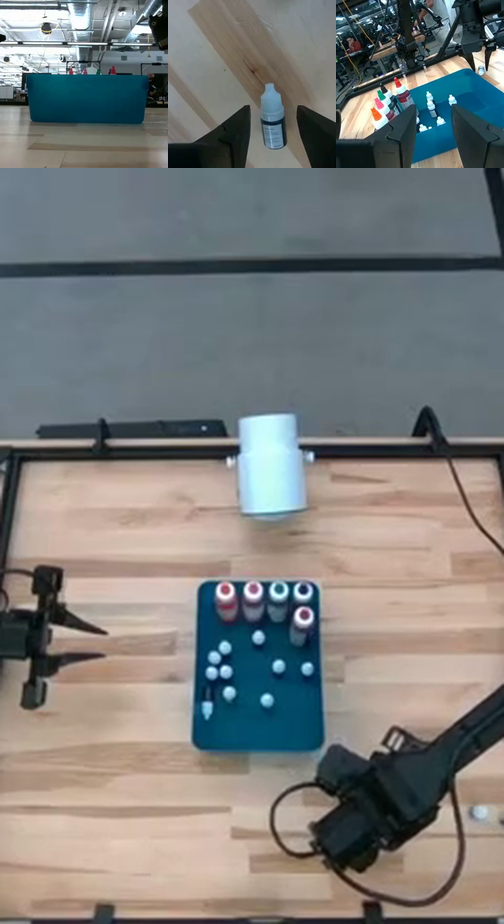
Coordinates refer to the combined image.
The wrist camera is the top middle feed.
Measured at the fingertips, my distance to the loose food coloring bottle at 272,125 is 0.4 inches.
